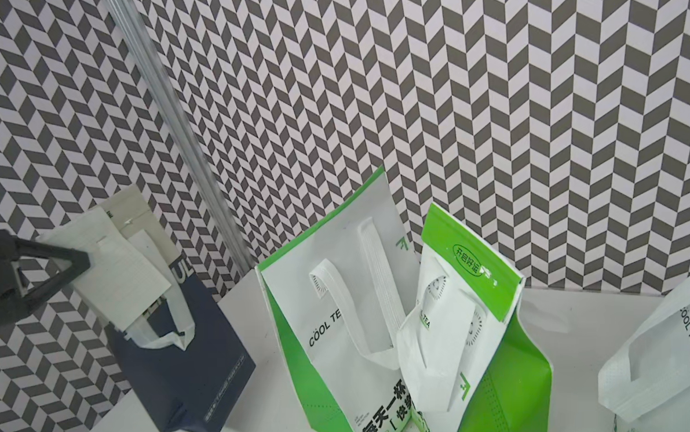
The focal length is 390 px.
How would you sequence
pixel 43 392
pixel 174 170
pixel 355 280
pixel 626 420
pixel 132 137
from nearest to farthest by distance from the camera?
pixel 626 420 → pixel 355 280 → pixel 43 392 → pixel 132 137 → pixel 174 170

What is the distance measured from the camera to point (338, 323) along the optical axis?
0.41 m

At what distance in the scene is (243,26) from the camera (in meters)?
0.64

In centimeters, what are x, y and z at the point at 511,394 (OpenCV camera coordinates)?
(14.2, 14.2, 31.4)

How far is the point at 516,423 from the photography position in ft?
1.07

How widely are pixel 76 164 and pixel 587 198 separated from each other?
2.542ft

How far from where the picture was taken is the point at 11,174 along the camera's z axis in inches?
22.97

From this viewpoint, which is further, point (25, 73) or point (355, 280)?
point (25, 73)

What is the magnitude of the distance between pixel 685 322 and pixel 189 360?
0.49 meters

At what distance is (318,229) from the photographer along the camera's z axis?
38.8 cm

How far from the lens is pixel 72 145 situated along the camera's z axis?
65.3 cm

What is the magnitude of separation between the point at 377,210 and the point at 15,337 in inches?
23.10

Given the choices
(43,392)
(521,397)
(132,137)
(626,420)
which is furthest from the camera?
(132,137)

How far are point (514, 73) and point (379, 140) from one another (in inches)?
7.97

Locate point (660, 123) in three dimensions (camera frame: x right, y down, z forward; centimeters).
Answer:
(35.1, -9.3, 44.9)

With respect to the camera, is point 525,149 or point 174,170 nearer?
point 525,149

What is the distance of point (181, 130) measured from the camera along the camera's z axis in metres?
0.79

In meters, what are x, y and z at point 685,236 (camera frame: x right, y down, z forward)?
(0.419, 0.026, 0.478)

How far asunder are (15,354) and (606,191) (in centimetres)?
87.1

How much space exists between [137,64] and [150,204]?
23.5 centimetres

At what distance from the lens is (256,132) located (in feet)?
2.41

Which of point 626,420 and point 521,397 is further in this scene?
point 521,397

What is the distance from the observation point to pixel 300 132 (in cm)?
68.9
